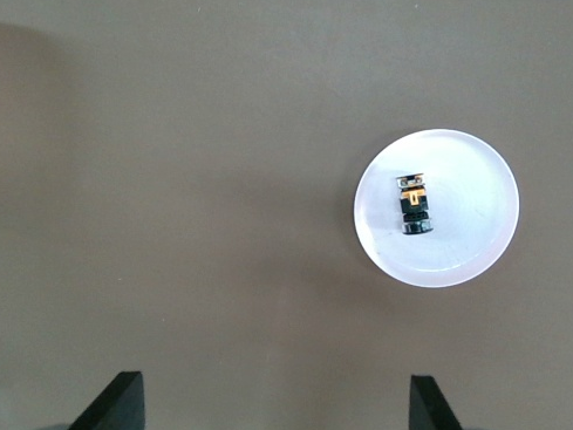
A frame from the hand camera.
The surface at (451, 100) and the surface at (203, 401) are 50.9 cm apart.
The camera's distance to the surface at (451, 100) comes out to 49.9 cm.
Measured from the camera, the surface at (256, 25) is 51.5 cm away.
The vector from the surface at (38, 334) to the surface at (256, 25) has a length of 51.3 cm.
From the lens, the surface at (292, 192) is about 55.0 cm away.
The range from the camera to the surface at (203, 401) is 63.3 cm.
